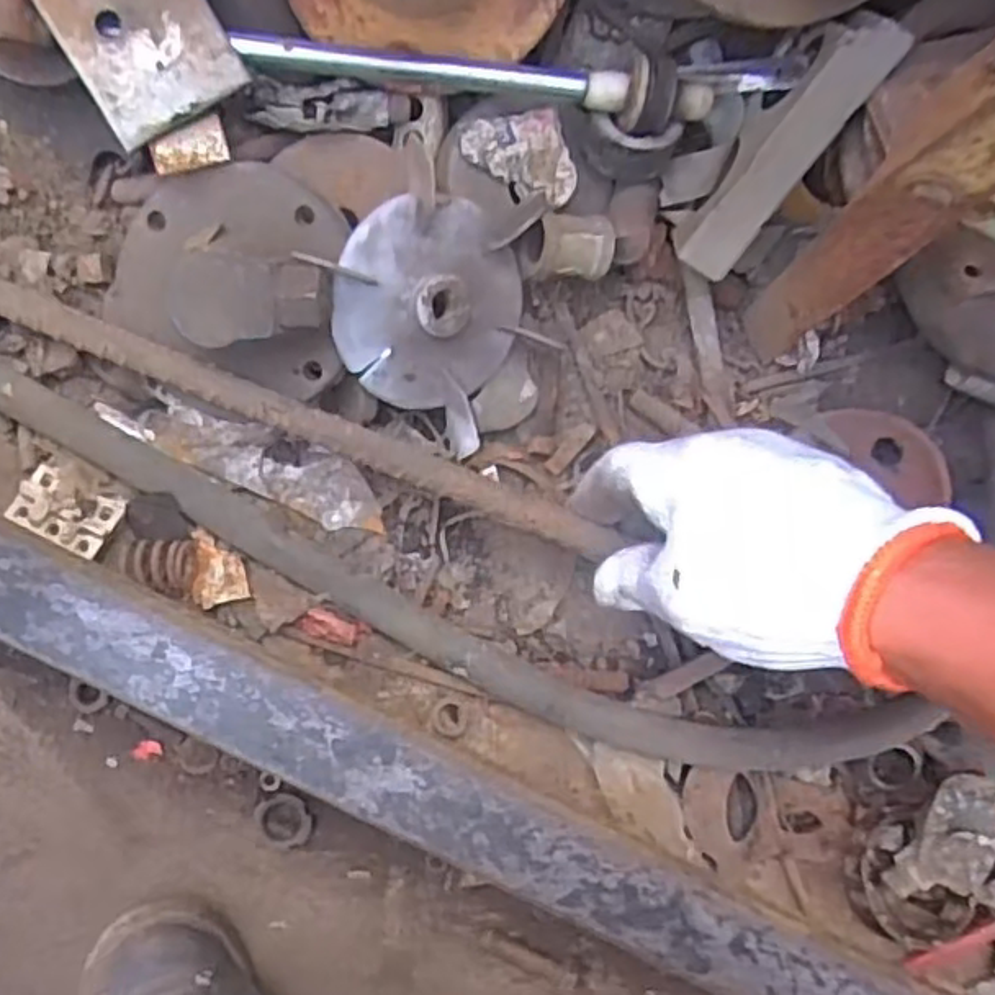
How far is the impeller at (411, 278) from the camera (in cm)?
40.9
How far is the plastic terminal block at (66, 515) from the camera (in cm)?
40.4
